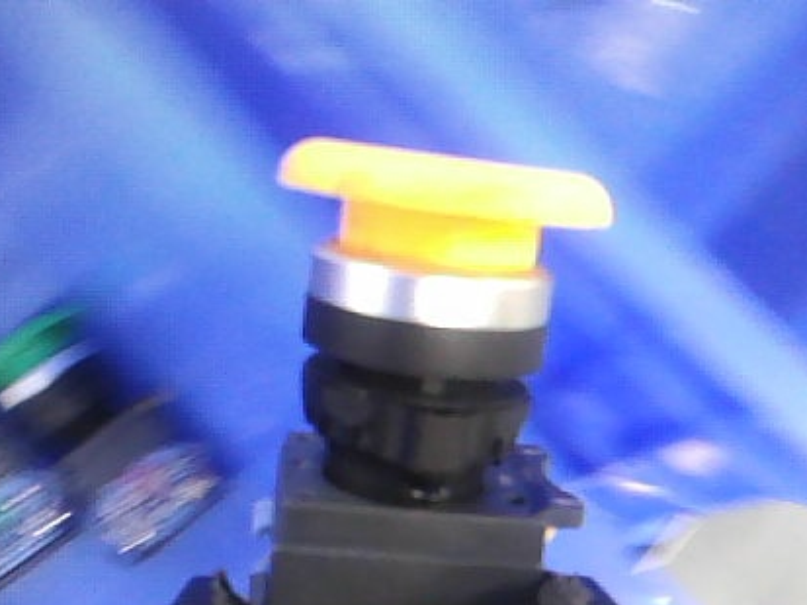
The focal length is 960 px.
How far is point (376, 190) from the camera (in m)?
0.097
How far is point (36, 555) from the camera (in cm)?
27.6
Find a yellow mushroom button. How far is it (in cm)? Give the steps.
Position in the image: (419, 209)
Edge pixels: (435, 271), (451, 157)
Apparent size = √((451 - 435)² + (271 - 157)²) = 115 px
True size ≈ 1.2 cm
Depth = focal length · true size / apparent size = 960 · 1.2 / 115 = 10.0 cm
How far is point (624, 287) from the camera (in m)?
0.187
